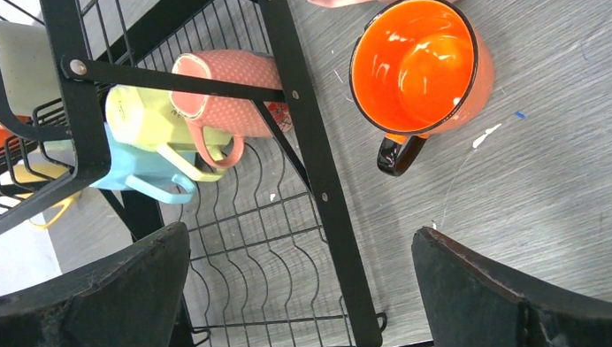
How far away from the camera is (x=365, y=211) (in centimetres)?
37.4

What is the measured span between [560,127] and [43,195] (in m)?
0.342

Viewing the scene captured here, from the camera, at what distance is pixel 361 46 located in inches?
10.72

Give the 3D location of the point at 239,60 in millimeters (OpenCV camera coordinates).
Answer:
(-55, -93, 318)

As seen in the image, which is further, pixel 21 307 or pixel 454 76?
pixel 454 76

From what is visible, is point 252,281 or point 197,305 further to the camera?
point 197,305

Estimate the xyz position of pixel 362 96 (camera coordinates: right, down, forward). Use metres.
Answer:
(0.040, -0.056, 0.278)

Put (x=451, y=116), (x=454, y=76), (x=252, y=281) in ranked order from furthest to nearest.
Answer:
(x=252, y=281) > (x=454, y=76) > (x=451, y=116)

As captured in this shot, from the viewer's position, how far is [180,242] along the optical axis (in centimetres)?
13.9

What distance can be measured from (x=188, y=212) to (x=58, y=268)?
0.474 m

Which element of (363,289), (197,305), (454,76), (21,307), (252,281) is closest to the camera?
(21,307)

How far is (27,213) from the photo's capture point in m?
0.239

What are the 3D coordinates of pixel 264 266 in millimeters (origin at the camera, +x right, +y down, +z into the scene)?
(-46, 104, 428)

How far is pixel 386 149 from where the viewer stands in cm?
27.6

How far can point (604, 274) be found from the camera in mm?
271

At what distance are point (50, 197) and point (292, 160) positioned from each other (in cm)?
17.4

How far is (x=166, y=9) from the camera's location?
17.02 inches

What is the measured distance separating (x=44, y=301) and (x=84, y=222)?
2.349 feet

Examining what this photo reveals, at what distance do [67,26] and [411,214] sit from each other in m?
0.289

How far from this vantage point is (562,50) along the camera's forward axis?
276 mm

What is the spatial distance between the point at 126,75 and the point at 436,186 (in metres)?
0.254

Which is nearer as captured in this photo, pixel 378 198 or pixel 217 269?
pixel 378 198

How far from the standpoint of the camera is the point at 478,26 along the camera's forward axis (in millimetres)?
306
